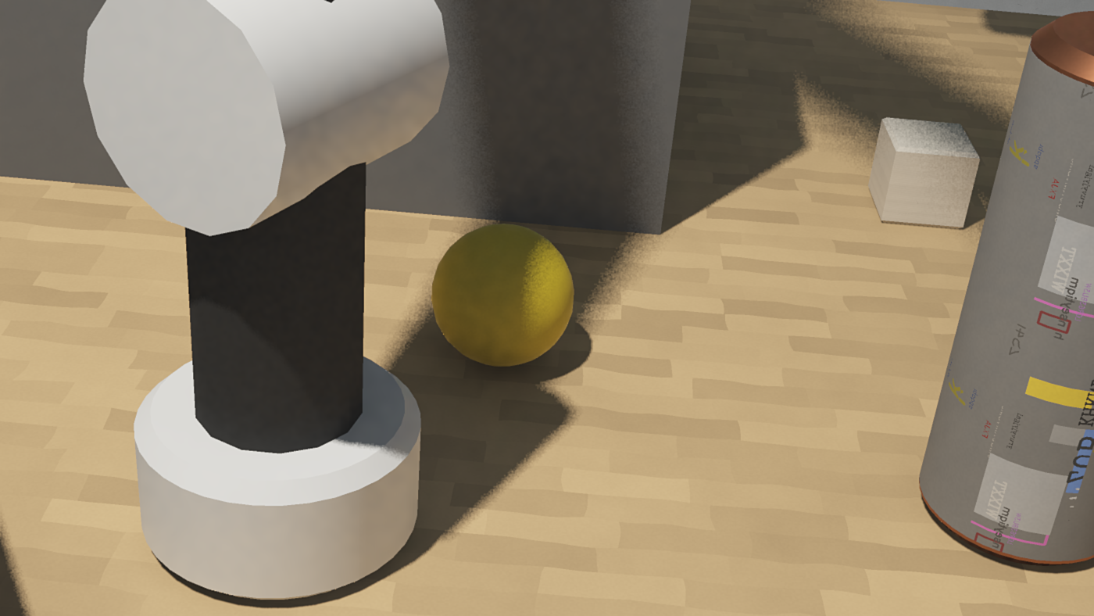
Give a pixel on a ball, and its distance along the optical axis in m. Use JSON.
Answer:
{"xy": [502, 295], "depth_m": 0.407}

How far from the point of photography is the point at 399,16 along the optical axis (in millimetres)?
300

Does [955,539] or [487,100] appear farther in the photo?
[487,100]

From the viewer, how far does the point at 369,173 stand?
51.3cm

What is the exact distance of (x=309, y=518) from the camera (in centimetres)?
32.2

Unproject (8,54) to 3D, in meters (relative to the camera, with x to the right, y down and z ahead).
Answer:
(-0.187, -0.088, 0.497)

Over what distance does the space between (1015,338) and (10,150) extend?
357mm

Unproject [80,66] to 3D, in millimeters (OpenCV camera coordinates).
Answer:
(-163, -84, 498)

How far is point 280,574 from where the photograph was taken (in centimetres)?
32.8

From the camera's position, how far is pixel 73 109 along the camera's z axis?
1.660 ft

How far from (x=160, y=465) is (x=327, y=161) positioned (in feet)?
0.287

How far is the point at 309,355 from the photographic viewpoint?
31.8cm

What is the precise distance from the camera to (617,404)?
42.1 cm

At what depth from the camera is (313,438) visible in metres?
0.330

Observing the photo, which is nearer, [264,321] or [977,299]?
[264,321]

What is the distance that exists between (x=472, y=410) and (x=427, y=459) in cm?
2.7

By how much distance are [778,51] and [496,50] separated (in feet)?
0.847

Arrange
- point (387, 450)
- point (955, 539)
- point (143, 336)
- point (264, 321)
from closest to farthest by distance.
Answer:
point (264, 321) → point (387, 450) → point (955, 539) → point (143, 336)
